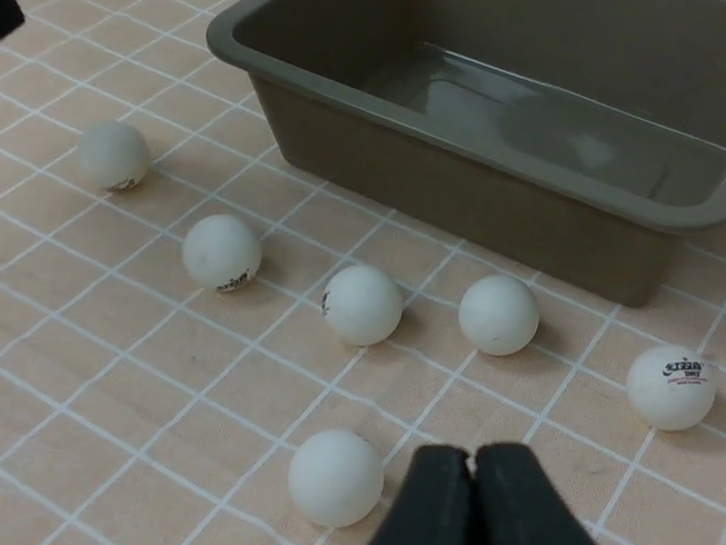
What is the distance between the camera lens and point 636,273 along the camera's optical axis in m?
0.50

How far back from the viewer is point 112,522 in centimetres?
44.1

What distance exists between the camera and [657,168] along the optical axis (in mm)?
613

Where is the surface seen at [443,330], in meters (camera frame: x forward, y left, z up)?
(0.518, -0.041, -0.030)

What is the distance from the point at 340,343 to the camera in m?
0.51

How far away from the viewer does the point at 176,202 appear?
1.951 ft

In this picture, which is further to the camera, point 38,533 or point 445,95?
point 445,95

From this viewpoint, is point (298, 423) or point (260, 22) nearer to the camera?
point (298, 423)

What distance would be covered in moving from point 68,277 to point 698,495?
0.34 metres

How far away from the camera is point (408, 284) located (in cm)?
54.4

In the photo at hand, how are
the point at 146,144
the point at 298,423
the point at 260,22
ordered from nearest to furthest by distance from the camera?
the point at 298,423, the point at 260,22, the point at 146,144

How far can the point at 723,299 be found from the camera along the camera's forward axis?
531 mm

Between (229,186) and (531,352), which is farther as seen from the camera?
(229,186)

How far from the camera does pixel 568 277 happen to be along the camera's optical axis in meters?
0.54

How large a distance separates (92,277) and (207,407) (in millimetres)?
114

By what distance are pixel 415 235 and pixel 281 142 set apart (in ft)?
0.33

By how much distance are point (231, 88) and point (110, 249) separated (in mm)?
167

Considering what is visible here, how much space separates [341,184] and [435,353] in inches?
5.53

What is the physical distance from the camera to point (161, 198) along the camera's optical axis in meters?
0.60

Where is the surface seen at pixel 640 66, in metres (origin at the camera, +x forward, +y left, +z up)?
(0.635, -0.178, 0.133)

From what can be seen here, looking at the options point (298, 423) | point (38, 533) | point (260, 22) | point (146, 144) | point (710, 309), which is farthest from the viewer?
point (146, 144)

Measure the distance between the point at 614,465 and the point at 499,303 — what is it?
0.304 feet

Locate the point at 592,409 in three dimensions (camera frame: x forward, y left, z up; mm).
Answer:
(479, -110, -66)
